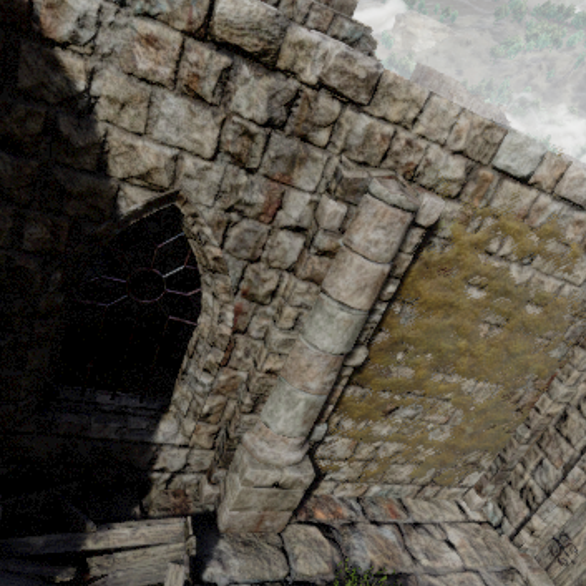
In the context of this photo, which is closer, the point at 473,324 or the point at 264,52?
the point at 264,52

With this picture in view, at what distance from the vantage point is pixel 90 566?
5.91 m

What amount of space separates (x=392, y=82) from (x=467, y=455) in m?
6.54

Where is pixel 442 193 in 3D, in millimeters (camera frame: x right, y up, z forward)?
(1747, 1141, 6253)

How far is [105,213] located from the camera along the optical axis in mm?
5312

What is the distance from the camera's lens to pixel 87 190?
5.16 meters

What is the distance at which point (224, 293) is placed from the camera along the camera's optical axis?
20.2ft

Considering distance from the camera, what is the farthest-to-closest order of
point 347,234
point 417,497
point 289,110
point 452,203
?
point 417,497
point 452,203
point 347,234
point 289,110

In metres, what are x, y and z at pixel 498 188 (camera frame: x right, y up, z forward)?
(2.49, 1.24, 6.47)

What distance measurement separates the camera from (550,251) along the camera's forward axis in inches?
284

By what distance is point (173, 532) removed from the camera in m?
6.26

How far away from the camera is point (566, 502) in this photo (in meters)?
8.44

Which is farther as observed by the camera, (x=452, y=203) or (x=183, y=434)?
(x=183, y=434)

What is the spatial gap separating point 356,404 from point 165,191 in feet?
13.4

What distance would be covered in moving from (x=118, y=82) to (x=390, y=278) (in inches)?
139

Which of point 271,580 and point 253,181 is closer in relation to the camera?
point 253,181

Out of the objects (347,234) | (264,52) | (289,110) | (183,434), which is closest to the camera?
(264,52)

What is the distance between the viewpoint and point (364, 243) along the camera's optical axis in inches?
227

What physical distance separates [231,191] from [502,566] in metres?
7.70

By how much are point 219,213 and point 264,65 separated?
4.81ft

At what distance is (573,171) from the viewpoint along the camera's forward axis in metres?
6.62

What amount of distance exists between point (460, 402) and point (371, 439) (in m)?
1.56

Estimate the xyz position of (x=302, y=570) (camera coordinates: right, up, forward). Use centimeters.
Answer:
(14, -383, 703)
